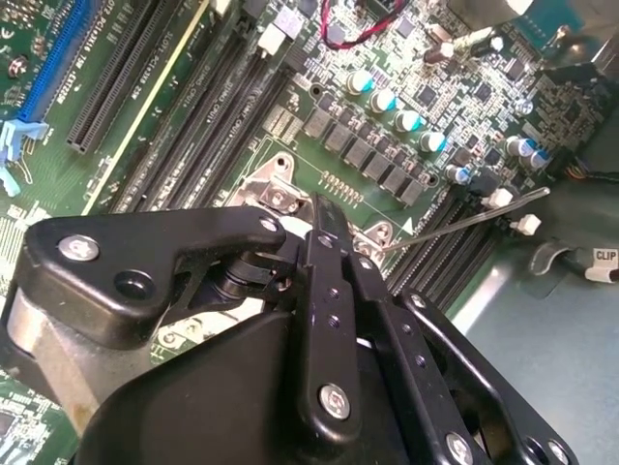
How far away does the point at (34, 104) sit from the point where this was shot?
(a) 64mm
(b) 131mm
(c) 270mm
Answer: (b)
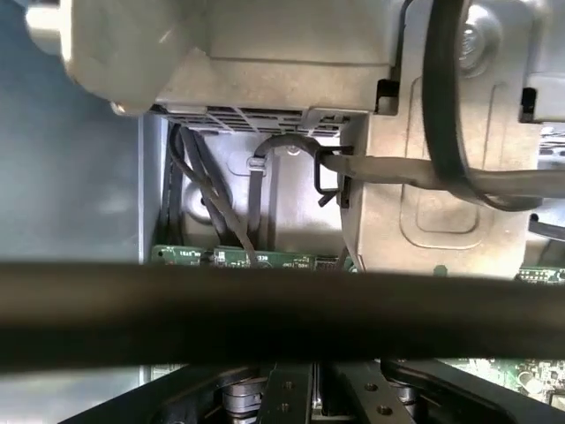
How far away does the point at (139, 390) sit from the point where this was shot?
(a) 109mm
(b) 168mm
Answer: (a)
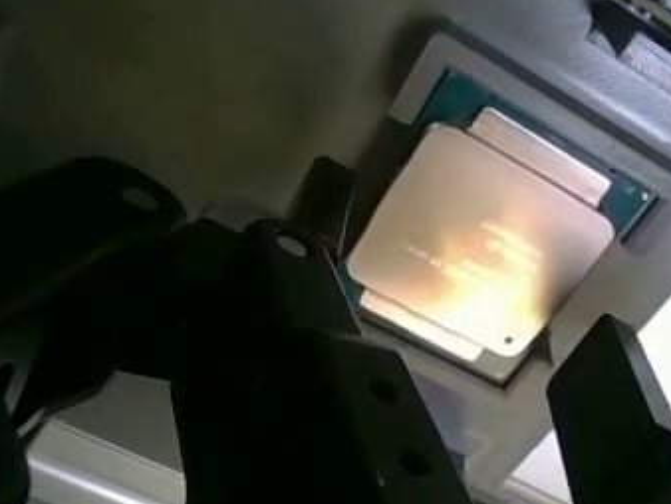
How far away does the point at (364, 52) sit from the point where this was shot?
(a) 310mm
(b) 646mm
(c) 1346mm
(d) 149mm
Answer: (d)
